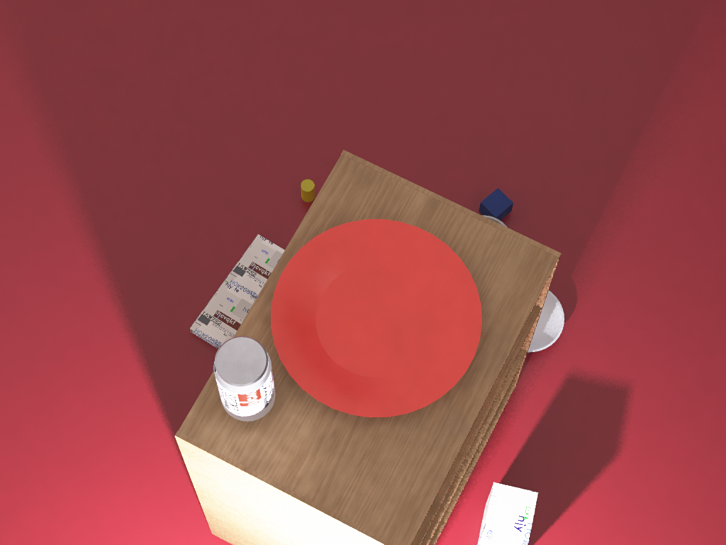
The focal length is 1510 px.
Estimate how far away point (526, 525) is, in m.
2.07
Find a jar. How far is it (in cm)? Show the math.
Location: (244, 378)
Edge pixels: (217, 382), (272, 374)
Size in the image = sqrt((272 - 217)**2 + (382 - 374)**2) = 56 px
Physical size ~ 6.0 cm
Depth = focal length * physical size / size in the image = 1510 * 6.0 / 56 = 161.8 cm
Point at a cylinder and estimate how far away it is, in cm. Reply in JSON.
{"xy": [308, 190], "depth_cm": 236.3}
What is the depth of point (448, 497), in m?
2.04
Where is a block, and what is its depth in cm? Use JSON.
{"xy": [496, 205], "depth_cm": 236.4}
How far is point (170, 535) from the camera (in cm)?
219.7
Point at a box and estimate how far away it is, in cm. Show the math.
Location: (507, 516)
Edge pixels: (484, 513), (531, 523)
Size in the image = sqrt((531 - 484)**2 + (523 - 513)**2) = 48 px
Physical size ~ 6.6 cm
Depth = focal length * physical size / size in the image = 1510 * 6.6 / 48 = 207.6 cm
